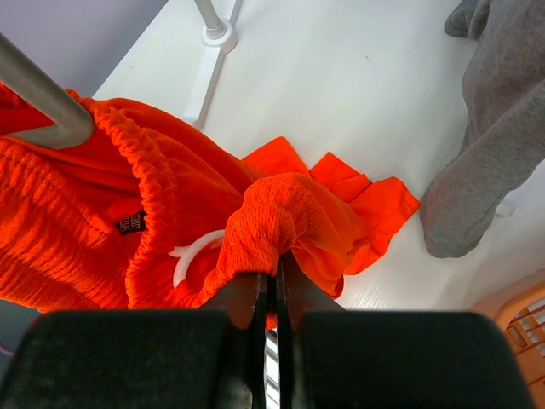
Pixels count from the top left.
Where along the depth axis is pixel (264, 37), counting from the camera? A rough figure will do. 23 in.
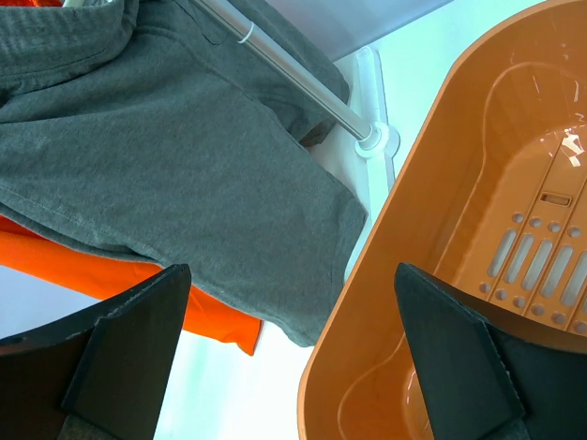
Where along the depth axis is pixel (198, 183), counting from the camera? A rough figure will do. 14 in.
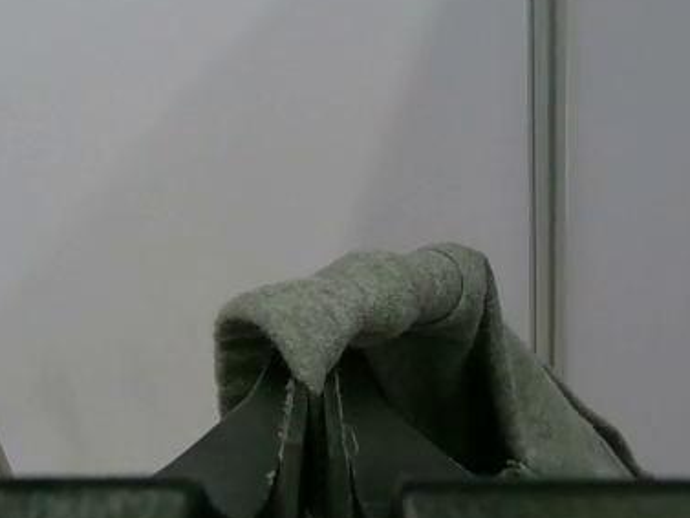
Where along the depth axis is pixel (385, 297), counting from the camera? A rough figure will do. 5 in.
